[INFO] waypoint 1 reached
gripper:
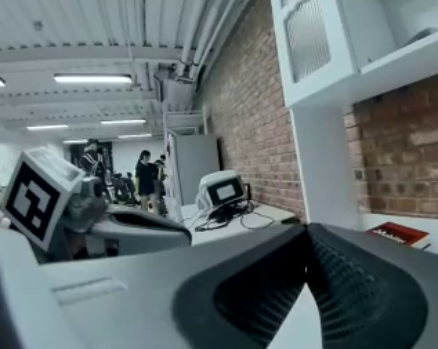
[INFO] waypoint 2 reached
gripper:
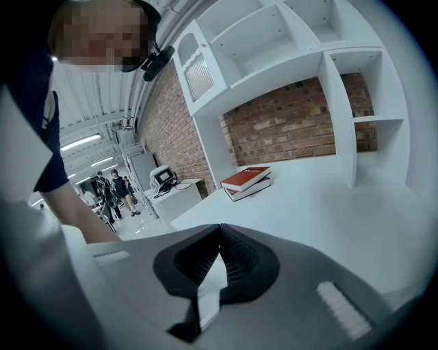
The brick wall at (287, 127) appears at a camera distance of 2 ft.
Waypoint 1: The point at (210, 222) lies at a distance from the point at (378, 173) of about 3 ft.
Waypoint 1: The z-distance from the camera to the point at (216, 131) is 9 ft.
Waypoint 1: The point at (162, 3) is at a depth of 7 ft.
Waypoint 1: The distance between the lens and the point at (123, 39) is 9 ft.
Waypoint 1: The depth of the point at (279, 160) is 4 ft.
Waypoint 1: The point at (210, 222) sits 5 ft from the camera.
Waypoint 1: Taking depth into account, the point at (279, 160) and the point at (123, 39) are 9 ft apart.
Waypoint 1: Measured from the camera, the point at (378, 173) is 2 ft away.
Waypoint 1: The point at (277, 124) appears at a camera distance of 4 ft.
